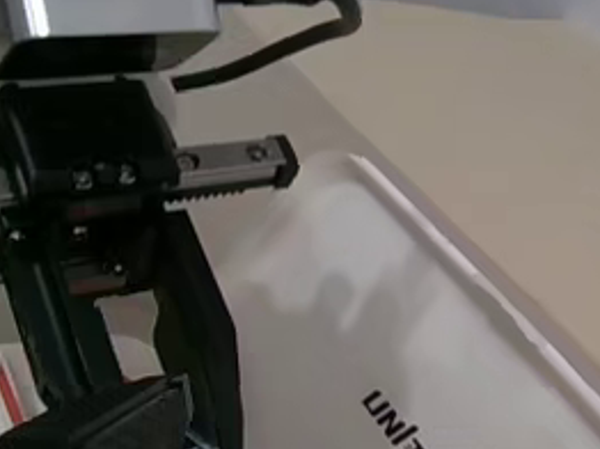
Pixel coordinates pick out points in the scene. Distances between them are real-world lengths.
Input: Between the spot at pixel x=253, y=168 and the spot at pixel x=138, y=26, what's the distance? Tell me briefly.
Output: I'd say 7.1 centimetres.
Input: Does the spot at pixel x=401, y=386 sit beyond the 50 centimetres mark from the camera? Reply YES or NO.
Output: NO
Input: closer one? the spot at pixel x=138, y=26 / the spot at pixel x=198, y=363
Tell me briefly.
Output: The spot at pixel x=138, y=26 is nearer.
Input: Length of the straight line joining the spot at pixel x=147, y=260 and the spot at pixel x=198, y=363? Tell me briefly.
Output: About 3.2 centimetres.
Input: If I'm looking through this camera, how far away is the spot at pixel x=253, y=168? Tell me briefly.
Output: That's 24.3 centimetres.
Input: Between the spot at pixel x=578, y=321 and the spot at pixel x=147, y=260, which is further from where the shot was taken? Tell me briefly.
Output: The spot at pixel x=578, y=321.
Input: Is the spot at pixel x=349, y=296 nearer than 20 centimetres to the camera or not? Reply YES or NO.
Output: NO
